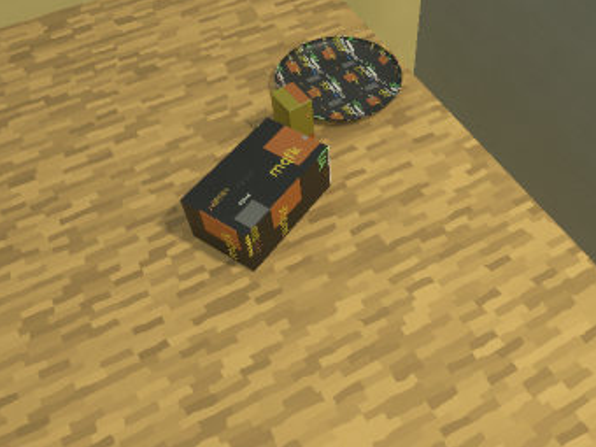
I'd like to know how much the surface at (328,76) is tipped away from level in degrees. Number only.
0
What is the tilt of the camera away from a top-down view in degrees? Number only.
37
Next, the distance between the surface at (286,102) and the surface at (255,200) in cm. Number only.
15
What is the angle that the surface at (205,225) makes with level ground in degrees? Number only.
89
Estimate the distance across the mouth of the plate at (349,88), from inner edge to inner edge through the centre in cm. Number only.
17
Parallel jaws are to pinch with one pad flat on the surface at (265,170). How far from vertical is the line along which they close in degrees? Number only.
0
